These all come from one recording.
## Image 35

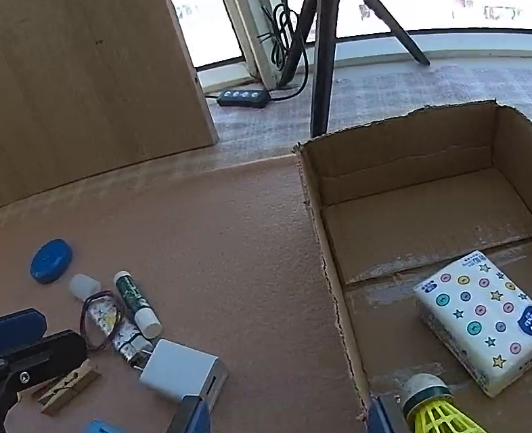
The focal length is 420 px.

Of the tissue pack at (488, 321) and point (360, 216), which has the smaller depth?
The tissue pack at (488, 321) is closest.
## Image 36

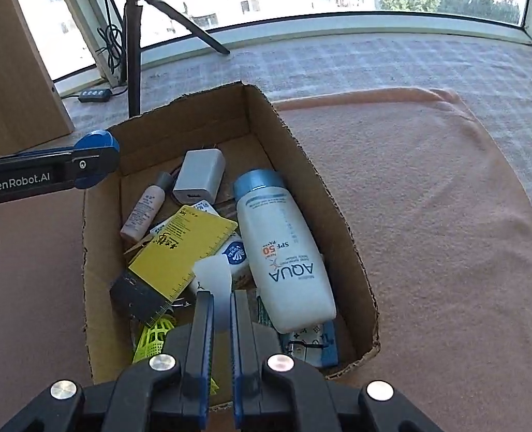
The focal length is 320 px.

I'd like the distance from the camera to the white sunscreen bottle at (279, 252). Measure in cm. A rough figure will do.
Around 19 cm.
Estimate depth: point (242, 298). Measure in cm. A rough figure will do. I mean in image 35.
It's roughly 29 cm from the lens.
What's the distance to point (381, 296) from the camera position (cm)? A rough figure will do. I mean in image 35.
Around 25 cm.
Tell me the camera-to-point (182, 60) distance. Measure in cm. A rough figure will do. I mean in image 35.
Roughly 39 cm from the viewpoint.
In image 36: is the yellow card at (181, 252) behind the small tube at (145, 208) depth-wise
no
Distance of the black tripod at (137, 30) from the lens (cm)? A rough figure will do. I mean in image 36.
It's roughly 32 cm from the lens.
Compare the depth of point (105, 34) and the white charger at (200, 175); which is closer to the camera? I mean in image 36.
the white charger at (200, 175)
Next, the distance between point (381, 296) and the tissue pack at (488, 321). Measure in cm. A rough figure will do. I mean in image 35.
8 cm
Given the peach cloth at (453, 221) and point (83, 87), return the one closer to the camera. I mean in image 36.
The peach cloth at (453, 221).
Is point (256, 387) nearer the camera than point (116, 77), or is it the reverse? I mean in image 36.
Going with point (256, 387).
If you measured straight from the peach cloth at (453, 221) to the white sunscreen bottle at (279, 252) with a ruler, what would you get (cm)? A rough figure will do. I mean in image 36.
I get 17 cm.
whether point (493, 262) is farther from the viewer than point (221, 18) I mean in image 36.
no
